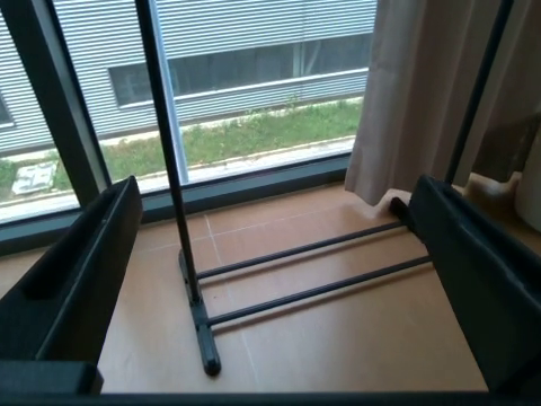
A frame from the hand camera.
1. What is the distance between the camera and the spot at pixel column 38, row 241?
Roughly 44.6 inches.
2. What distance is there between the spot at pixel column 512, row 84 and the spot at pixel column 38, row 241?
Roughly 59.7 inches.
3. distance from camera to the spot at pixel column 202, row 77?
Roughly 42.8 inches.
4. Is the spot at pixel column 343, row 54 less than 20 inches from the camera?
Nope.
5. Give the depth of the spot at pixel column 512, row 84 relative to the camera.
Roughly 43.7 inches.
